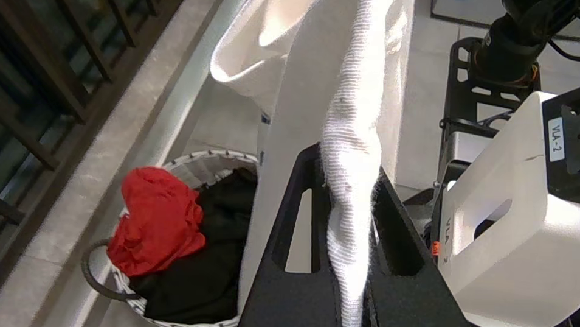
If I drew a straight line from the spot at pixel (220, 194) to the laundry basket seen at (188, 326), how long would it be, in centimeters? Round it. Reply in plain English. 24 cm or so.
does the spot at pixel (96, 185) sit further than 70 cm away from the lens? yes
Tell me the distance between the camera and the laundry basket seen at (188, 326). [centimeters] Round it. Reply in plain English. It's about 68 cm away.
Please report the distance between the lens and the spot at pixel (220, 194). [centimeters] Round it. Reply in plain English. It's 77 cm away.
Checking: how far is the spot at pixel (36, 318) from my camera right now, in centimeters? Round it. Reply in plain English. It's roughly 72 cm from the lens.
